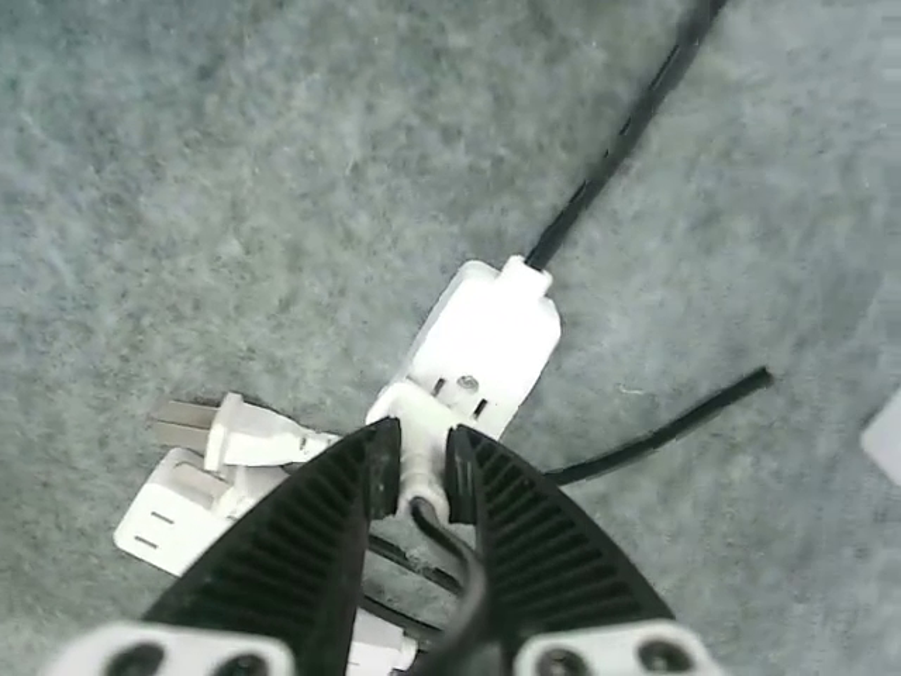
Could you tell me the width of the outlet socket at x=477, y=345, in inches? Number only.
1.1
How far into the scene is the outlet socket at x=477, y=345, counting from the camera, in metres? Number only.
0.142
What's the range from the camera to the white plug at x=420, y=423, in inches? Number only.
5.5
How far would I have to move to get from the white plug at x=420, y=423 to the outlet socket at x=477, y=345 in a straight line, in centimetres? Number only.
2.1
